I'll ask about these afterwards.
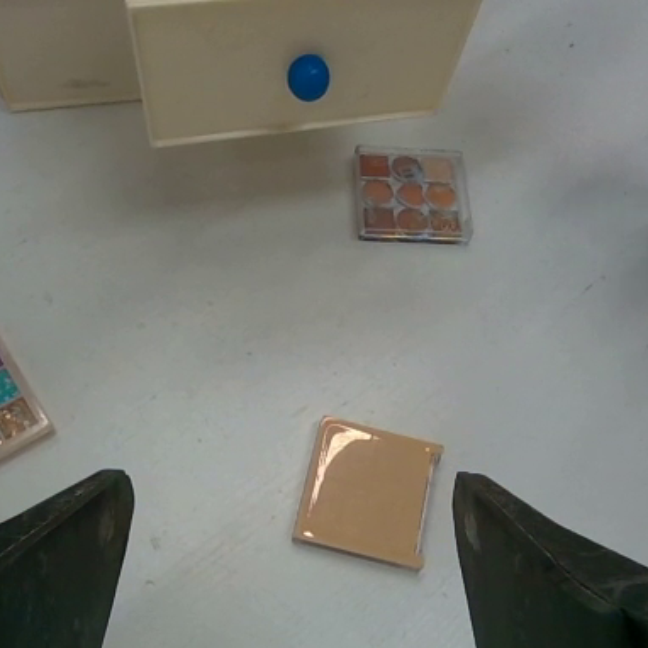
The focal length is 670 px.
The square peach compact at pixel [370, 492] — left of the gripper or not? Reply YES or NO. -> NO.
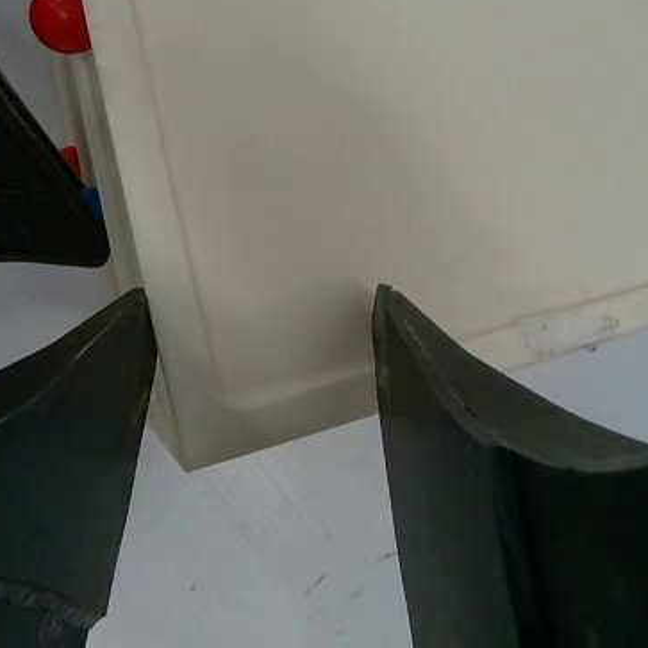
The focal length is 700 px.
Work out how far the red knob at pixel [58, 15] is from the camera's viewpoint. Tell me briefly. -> The camera is 173 mm from the red knob at pixel [58, 15].
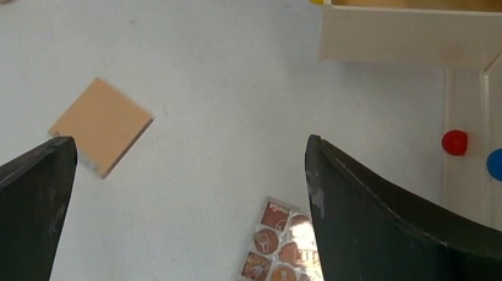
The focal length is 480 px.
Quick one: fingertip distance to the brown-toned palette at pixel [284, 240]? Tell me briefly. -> I estimate 248 mm.
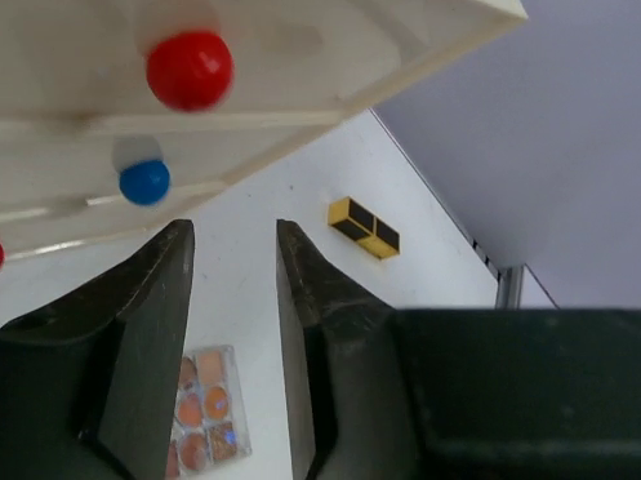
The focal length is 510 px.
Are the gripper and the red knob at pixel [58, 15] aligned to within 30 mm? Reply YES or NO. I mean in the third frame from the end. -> NO.
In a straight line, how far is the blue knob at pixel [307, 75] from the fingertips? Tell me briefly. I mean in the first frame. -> I estimate 218 mm.
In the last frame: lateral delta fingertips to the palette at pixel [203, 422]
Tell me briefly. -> I'd say 22 mm left.
